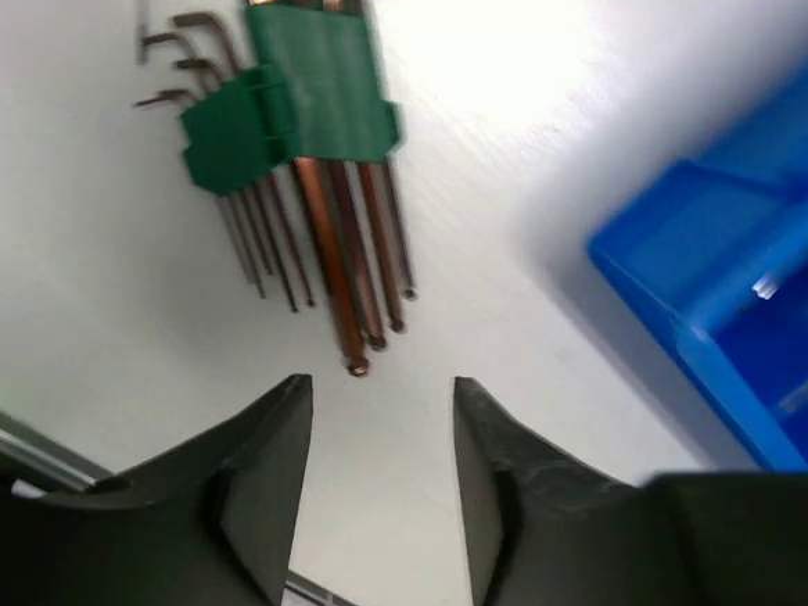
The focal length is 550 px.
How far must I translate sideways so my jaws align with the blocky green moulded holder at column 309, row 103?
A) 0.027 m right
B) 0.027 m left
B) 0.027 m left

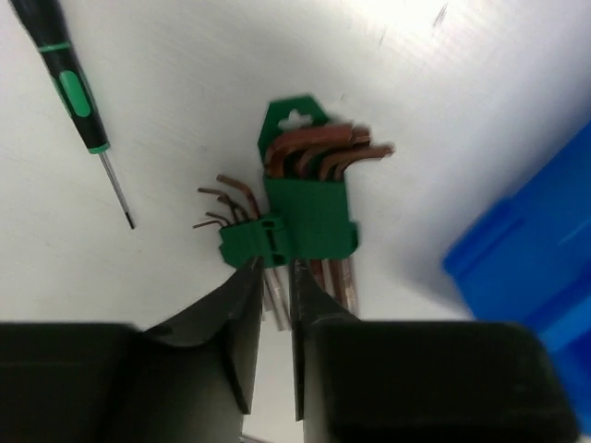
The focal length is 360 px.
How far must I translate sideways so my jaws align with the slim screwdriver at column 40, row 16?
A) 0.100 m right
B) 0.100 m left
B) 0.100 m left

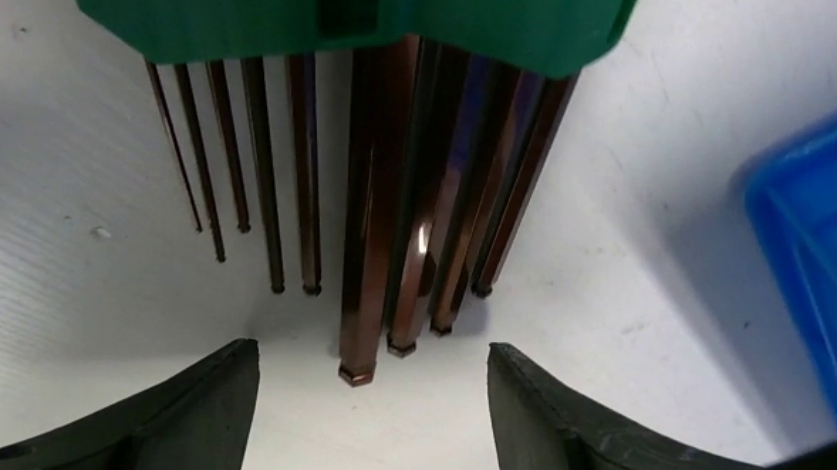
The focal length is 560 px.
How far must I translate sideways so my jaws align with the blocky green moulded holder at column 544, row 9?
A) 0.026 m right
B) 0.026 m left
A) 0.026 m right

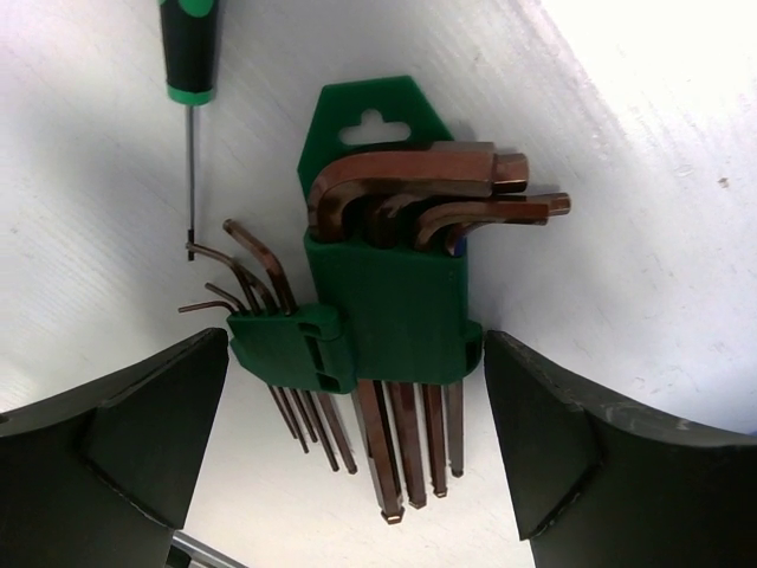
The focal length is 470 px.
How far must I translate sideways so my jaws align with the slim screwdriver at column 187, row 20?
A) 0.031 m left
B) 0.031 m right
A) 0.031 m left

